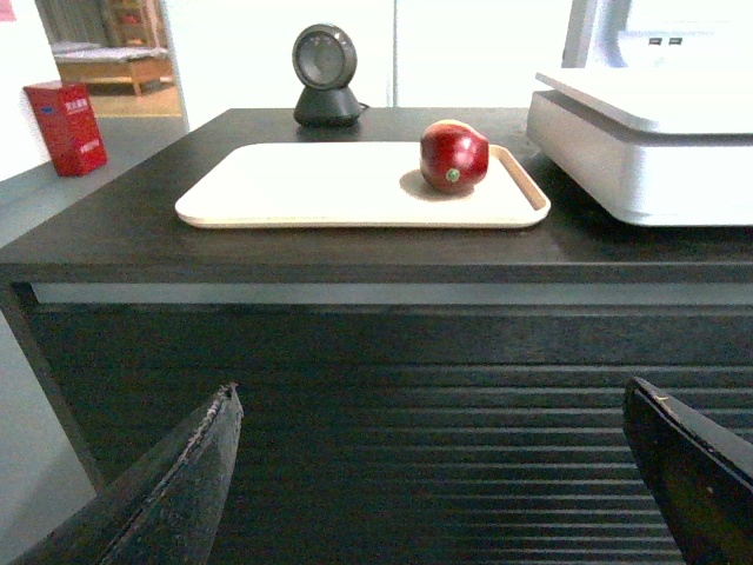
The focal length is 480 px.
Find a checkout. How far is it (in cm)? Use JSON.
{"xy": [353, 387], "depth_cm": 36.4}
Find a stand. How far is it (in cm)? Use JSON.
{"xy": [325, 78], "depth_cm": 67.6}
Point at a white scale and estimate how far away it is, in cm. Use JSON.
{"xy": [647, 143], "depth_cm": 31.0}
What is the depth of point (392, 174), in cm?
48.8
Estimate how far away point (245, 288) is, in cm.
33.7
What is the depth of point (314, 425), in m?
0.380
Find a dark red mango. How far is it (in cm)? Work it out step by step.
Location: (454, 154)
Edge pixels: (420, 157), (488, 157)
Size in pixels = 488 - 420 = 68 px
Real size: about 6.0 cm
Distance from the camera = focal length * real size / size in pixels = 480 * 6.0 / 68 = 42.4 cm
